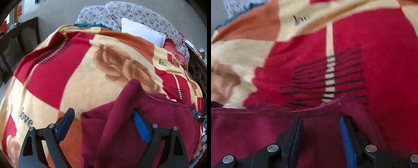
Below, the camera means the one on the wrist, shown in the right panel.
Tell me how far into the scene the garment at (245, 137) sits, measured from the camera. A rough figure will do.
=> It's 6 in away.
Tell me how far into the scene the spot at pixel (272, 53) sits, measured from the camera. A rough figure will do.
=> It's 11 in away.
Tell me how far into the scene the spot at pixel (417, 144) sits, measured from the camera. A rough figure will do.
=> It's 4 in away.
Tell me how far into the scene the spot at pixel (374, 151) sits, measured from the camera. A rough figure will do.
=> It's 3 in away.
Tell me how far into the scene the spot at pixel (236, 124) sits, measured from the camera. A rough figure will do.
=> It's 6 in away.
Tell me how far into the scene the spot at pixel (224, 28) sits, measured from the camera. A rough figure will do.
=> It's 14 in away.
